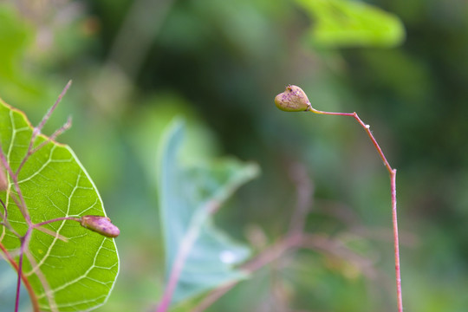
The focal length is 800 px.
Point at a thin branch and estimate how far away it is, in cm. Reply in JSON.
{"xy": [42, 126], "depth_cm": 13.2}
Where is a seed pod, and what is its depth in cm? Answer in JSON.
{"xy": [100, 225], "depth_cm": 12.6}
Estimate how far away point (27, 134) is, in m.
0.13
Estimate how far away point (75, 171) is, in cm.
13.5
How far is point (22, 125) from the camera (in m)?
0.13
